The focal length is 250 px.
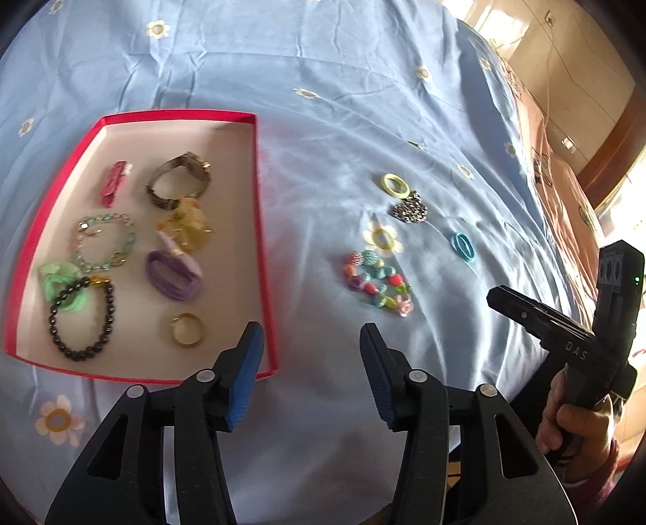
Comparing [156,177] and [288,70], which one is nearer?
[156,177]

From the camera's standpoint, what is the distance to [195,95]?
0.280m

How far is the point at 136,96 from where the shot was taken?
0.269 meters

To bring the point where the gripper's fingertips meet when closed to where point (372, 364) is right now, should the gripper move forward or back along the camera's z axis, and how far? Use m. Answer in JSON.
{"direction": "back", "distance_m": 0.038}

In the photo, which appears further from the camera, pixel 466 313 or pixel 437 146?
pixel 437 146

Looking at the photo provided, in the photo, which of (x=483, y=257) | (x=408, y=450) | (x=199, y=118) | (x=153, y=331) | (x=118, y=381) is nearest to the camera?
(x=408, y=450)

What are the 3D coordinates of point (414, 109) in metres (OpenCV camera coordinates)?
(0.231, -0.351, 0.443)

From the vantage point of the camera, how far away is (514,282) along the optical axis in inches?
10.22

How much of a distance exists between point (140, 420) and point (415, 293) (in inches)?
8.41

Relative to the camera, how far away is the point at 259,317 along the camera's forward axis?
16.4 centimetres

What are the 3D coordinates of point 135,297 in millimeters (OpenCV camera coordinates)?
(-125, 23, 145)

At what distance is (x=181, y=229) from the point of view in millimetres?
164

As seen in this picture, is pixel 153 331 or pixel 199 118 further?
pixel 199 118

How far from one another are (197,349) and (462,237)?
12.23 inches

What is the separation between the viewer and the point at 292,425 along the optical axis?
12.8 cm

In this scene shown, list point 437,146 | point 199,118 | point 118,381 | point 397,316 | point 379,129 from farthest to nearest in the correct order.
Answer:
1. point 437,146
2. point 379,129
3. point 199,118
4. point 397,316
5. point 118,381

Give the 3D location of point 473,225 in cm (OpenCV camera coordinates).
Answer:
(23.9, -5.9, 30.8)

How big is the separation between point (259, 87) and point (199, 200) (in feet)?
0.891

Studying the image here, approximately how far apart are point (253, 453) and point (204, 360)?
0.067 m

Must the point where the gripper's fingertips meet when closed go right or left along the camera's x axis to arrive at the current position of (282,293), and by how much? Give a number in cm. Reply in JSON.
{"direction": "left", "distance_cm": 2.1}

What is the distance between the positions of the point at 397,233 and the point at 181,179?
0.743 feet

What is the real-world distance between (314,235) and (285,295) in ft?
0.214

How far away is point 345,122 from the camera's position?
0.334 m

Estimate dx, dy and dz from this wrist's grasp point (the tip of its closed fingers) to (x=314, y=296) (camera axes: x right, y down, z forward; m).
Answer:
(0.003, -0.012, 0.051)

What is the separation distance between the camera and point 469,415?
0.060 metres

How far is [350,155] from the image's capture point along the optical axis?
29.4 cm

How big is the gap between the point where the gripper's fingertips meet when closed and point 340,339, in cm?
4.4
